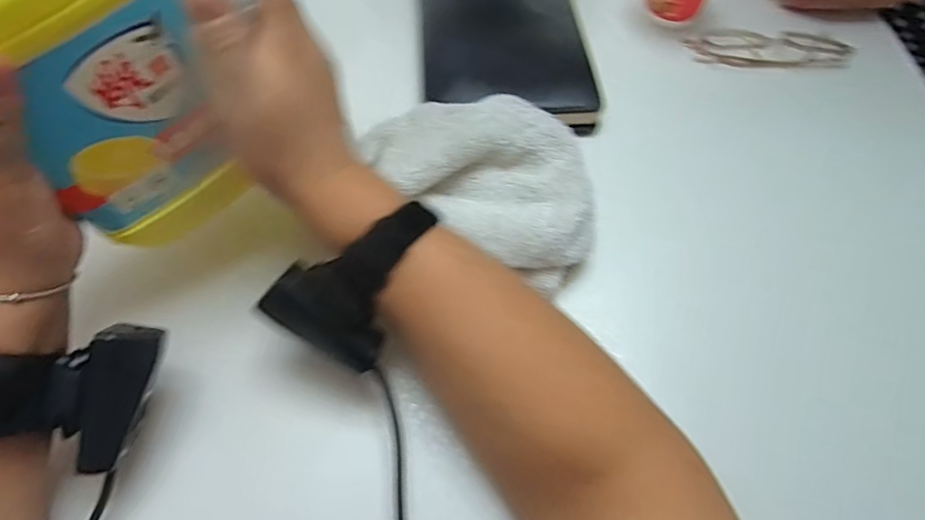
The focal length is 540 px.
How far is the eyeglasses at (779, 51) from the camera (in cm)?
49.3
